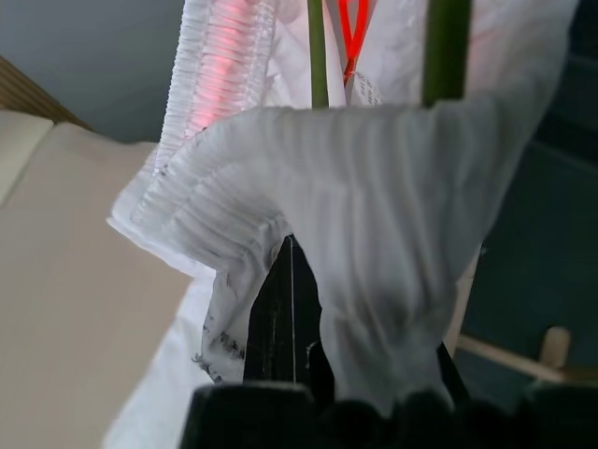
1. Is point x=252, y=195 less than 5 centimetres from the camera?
nope
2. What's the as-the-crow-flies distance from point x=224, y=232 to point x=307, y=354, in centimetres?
4.9
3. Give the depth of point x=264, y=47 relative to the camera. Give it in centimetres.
13.8
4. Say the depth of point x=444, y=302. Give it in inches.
2.9
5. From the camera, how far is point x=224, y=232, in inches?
4.1
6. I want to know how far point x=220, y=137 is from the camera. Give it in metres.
0.085
